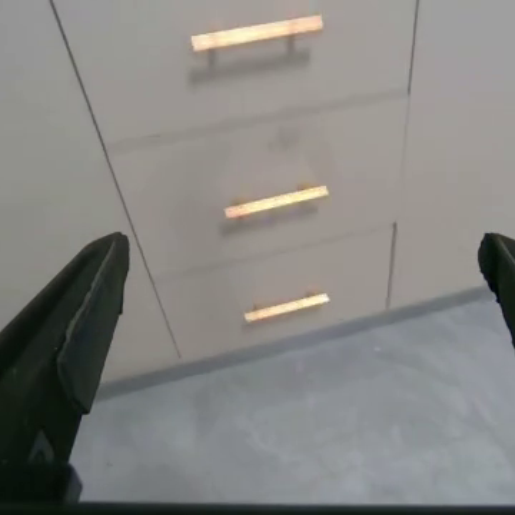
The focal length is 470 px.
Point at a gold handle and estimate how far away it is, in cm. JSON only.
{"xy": [279, 29], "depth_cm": 54.6}
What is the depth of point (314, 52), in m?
0.588
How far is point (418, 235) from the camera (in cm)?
86.8
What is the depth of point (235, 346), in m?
0.939
